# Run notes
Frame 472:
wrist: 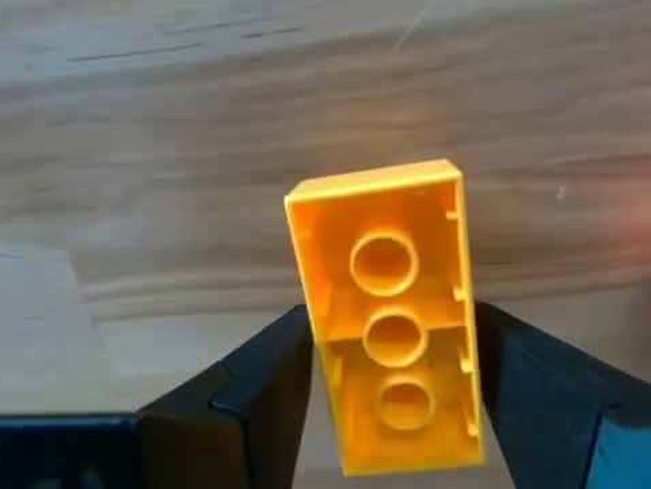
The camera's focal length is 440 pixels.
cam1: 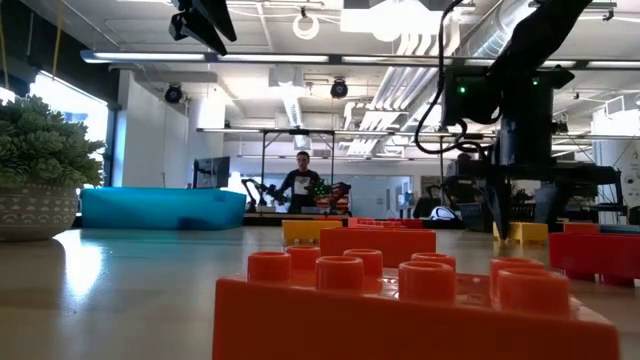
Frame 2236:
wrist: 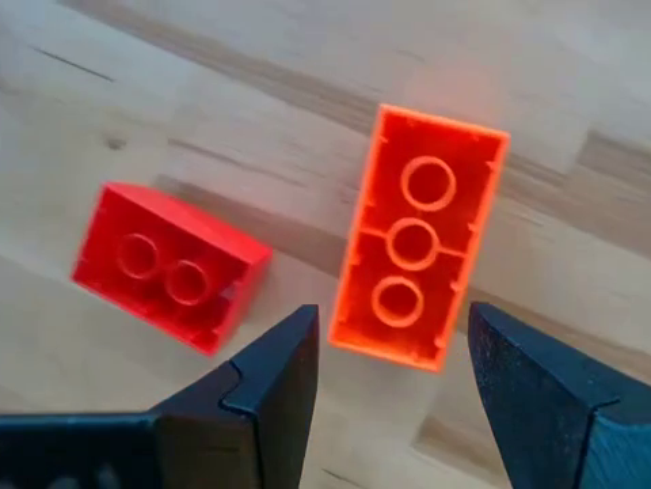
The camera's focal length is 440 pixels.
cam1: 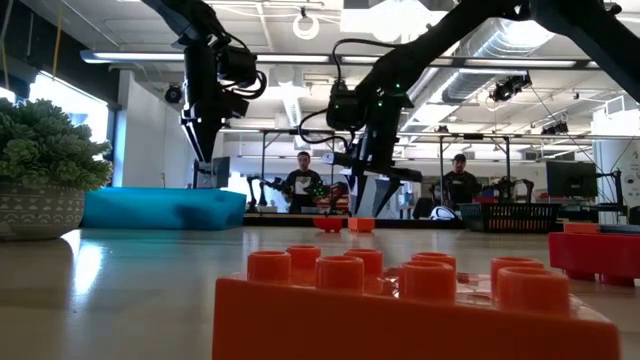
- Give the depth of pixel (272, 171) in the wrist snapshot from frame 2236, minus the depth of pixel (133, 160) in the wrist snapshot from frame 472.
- 27 mm
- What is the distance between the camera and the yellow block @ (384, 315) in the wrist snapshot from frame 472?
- Around 88 mm
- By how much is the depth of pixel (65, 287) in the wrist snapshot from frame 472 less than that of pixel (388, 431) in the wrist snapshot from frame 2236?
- 22 mm
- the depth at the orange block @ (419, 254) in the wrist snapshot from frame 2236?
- Around 113 mm
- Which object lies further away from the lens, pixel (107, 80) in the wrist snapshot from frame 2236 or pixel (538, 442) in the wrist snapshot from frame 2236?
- Pixel (107, 80) in the wrist snapshot from frame 2236
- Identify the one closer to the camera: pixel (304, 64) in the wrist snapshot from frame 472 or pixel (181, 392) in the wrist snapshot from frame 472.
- Pixel (181, 392) in the wrist snapshot from frame 472
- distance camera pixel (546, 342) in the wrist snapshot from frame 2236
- Around 79 mm
